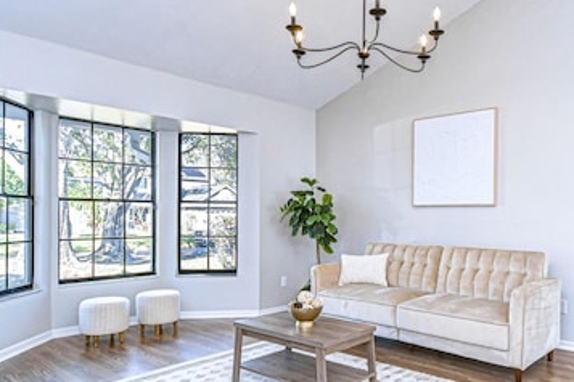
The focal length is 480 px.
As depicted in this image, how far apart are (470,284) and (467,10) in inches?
112

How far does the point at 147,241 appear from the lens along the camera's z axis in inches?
234

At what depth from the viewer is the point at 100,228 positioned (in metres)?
5.67

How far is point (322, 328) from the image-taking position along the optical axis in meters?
3.36

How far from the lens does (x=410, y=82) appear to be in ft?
17.6

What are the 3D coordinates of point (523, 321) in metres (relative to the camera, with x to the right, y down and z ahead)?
(1.73, 0.96, 3.28)

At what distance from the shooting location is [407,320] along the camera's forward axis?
3966mm

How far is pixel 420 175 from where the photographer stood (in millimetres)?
5190

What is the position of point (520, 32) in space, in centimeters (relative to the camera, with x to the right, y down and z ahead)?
(227, -155, 443)

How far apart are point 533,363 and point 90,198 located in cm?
466

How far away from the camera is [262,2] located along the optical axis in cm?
447

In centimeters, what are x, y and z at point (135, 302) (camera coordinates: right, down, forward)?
(-155, 119, 549)

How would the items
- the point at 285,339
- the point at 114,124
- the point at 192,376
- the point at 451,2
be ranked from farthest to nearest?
the point at 114,124 > the point at 451,2 > the point at 192,376 > the point at 285,339

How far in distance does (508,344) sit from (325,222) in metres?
2.83

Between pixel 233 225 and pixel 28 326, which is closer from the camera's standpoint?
pixel 28 326

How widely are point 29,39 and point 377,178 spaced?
355 centimetres

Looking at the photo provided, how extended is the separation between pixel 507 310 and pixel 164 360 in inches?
112

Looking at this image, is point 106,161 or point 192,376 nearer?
point 192,376

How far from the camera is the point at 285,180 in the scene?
621 centimetres

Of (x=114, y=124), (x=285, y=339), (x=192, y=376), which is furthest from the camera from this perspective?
(x=114, y=124)

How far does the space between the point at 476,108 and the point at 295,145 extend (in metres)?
2.43

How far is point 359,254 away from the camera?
5906 mm
